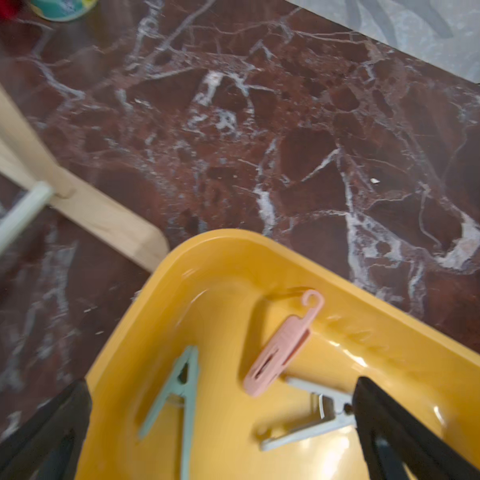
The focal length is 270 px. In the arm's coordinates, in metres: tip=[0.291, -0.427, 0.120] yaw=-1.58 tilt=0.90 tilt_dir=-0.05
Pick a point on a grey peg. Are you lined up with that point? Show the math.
Grey peg: at (313, 433)
Where the gripper would land if lowered vertically: (213, 380)
Error right in the image ≈ 0.064 m
Error up in the image ≈ -0.028 m
Image right, in the arm's axes = (cos(yaw), sin(yaw)) = (cos(-1.58), sin(-1.58)) = (-0.009, -1.000)
Image up, in the arm's axes = (-sin(yaw), cos(yaw)) = (1.000, -0.009)
Move = error right × image right + error up × image up = 0.064 × (-0.009, -1.000) + (-0.028) × (1.000, -0.009) = (-0.029, -0.064) m
Target = tip + move = (0.291, -0.427) + (-0.029, -0.064) = (0.262, -0.491) m
Distance to move = √((-0.029)² + (-0.064)²) = 0.070 m
Lined up (within 0.02 m)? 0.070 ≥ 0.02, so no
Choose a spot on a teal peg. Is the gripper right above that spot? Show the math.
Teal peg: at (189, 407)
Where the gripper would land if lowered vertically: (213, 380)
Error right in the image ≈ -0.016 m
Error up in the image ≈ -0.015 m
Image right, in the arm's axes = (cos(yaw), sin(yaw)) = (cos(-1.58), sin(-1.58)) = (-0.009, -1.000)
Image up, in the arm's axes = (-sin(yaw), cos(yaw)) = (1.000, -0.009)
Move = error right × image right + error up × image up = -0.016 × (-0.009, -1.000) + (-0.015) × (1.000, -0.009) = (-0.015, 0.016) m
Target = tip + move = (0.291, -0.427) + (-0.015, 0.016) = (0.276, -0.411) m
Distance to move = √((-0.015)² + 0.016²) = 0.022 m
Lined up (within 0.02 m)? 0.022 ≥ 0.02, so no
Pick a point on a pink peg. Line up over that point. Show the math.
Pink peg: at (284, 345)
Where the gripper would land if lowered vertically: (213, 380)
Error right in the image ≈ 0.046 m
Error up in the image ≈ 0.019 m
Image right, in the arm's axes = (cos(yaw), sin(yaw)) = (cos(-1.58), sin(-1.58)) = (-0.009, -1.000)
Image up, in the arm's axes = (-sin(yaw), cos(yaw)) = (1.000, -0.009)
Move = error right × image right + error up × image up = 0.046 × (-0.009, -1.000) + 0.019 × (1.000, -0.009) = (0.019, -0.046) m
Target = tip + move = (0.291, -0.427) + (0.019, -0.046) = (0.310, -0.473) m
Distance to move = √(0.019² + (-0.046)²) = 0.050 m
Lined up before the move (within 0.02 m)? 0.050 ≥ 0.02, so no
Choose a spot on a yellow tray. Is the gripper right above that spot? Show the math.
Yellow tray: at (463, 416)
Where the gripper would land if lowered vertically: (213, 380)
Error right in the image ≈ 0.166 m
Error up in the image ≈ -0.020 m
Image right, in the arm's axes = (cos(yaw), sin(yaw)) = (cos(-1.58), sin(-1.58)) = (-0.009, -1.000)
Image up, in the arm's axes = (-sin(yaw), cos(yaw)) = (1.000, -0.009)
Move = error right × image right + error up × image up = 0.166 × (-0.009, -1.000) + (-0.020) × (1.000, -0.009) = (-0.021, -0.166) m
Target = tip + move = (0.291, -0.427) + (-0.021, -0.166) = (0.270, -0.593) m
Distance to move = √((-0.021)² + (-0.166)²) = 0.167 m
Lined up (within 0.02 m)? 0.167 ≥ 0.02, so no
